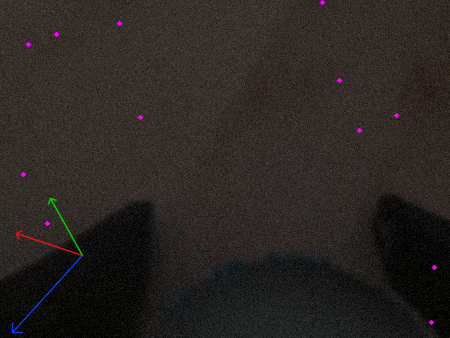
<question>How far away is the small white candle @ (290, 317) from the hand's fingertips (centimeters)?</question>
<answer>4.1</answer>
